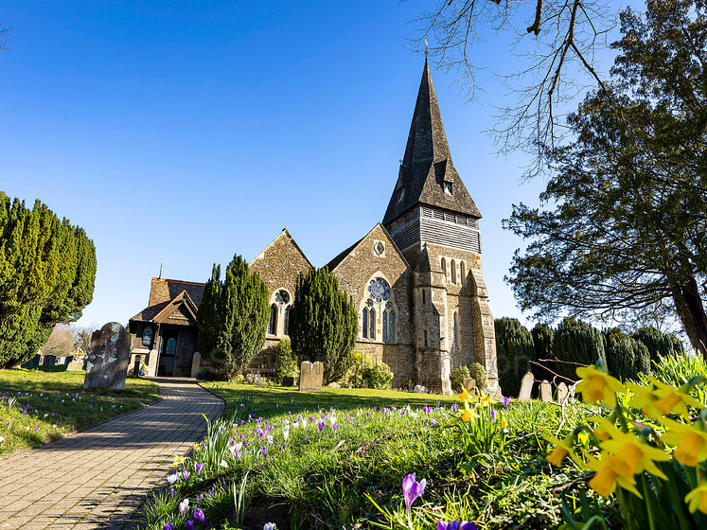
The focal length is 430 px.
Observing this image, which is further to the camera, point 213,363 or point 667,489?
point 213,363

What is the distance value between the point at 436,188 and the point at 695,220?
67.1ft

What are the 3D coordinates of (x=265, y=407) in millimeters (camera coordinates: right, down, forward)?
(-1650, 2686, 8127)

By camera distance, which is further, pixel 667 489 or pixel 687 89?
pixel 687 89

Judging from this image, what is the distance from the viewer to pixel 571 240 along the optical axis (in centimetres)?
1047

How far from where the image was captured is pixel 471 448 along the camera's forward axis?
7.10 ft

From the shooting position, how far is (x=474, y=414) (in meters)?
2.32

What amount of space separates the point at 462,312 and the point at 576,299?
1413 centimetres

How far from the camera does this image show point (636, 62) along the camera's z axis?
9233 millimetres

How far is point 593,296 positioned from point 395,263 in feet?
47.0

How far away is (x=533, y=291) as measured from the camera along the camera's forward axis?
11.3m

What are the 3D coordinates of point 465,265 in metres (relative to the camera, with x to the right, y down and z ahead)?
(6.99, 0.03, 26.37)

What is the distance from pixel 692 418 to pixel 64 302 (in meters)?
22.5

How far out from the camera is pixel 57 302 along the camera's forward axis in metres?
17.9

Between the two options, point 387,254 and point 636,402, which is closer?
point 636,402

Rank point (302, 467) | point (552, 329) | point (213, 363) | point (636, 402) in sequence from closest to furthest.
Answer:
1. point (636, 402)
2. point (302, 467)
3. point (213, 363)
4. point (552, 329)

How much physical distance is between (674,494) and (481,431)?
1392mm

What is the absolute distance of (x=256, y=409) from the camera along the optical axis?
25.2ft

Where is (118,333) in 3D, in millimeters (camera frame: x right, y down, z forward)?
(-6081, 1782, 11345)

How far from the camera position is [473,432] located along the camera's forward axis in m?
2.23

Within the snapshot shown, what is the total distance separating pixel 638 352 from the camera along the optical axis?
95.5 feet

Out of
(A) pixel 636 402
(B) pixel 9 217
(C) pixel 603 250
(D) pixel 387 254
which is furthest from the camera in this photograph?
(D) pixel 387 254

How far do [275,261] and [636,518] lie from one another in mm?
21742
